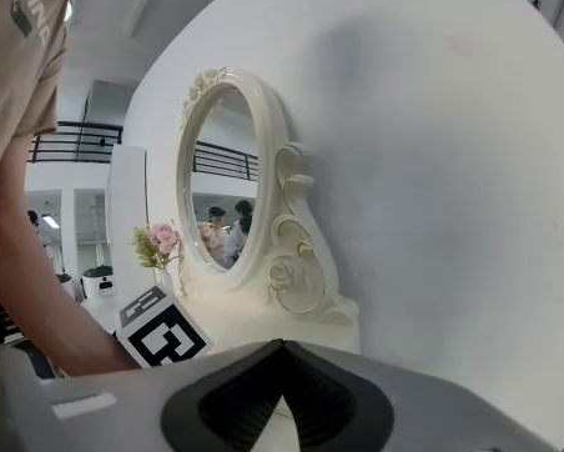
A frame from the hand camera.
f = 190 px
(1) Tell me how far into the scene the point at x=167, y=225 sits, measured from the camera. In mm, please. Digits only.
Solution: 649
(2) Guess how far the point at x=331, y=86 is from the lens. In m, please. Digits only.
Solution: 0.329
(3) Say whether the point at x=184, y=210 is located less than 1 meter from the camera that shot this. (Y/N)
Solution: Y
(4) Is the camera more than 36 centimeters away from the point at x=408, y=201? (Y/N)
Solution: N
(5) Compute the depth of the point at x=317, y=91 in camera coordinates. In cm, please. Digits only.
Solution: 34.6
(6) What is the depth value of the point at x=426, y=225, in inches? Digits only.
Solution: 9.8
